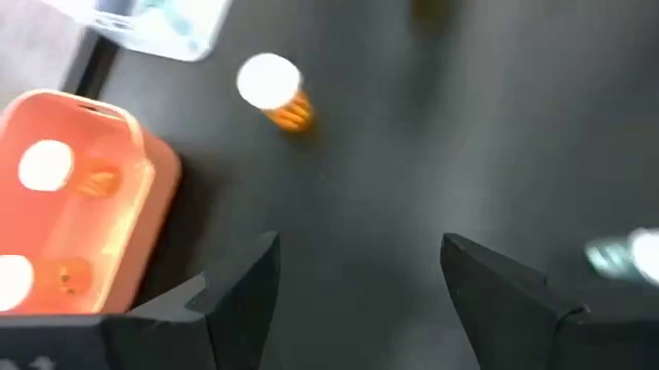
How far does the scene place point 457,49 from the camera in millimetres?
311

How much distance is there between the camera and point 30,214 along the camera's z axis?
32.4cm

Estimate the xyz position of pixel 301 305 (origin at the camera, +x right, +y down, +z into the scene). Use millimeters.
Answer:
(-28, 104, 293)

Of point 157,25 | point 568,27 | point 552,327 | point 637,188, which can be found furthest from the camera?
point 157,25

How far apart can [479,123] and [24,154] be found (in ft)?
1.372

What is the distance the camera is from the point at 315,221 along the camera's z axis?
12.04 inches

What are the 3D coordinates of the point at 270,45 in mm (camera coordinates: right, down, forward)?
(-66, -151, 351)

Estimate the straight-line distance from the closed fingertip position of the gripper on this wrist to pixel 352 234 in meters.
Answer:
0.189

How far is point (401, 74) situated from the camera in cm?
31.7

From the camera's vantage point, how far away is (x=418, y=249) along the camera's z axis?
284mm

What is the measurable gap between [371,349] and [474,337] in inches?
8.27

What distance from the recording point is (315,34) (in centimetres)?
34.3

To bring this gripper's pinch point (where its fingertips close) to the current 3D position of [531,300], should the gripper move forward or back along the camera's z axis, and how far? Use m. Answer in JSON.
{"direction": "back", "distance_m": 0.045}

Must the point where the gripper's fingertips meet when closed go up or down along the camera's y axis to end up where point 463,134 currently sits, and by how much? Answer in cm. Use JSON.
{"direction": "up", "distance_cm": 6.7}

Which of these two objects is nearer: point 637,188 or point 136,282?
point 637,188

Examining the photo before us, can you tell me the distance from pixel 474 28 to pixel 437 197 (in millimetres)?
167

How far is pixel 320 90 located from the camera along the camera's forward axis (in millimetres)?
330

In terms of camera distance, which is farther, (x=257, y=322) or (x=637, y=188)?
(x=637, y=188)

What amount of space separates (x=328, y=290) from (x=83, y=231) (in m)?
0.270

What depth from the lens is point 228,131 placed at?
34.1 centimetres

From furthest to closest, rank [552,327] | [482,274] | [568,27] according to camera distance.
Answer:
[568,27]
[482,274]
[552,327]

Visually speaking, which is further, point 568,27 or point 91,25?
point 91,25

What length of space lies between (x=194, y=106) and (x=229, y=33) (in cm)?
9.0

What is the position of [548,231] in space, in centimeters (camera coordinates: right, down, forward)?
(17.4, 3.5, 26.7)

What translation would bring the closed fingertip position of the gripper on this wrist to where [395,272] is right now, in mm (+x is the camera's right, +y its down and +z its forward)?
(44, 53, 174)

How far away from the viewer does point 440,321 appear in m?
0.269

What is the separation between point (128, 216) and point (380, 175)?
10.32 inches
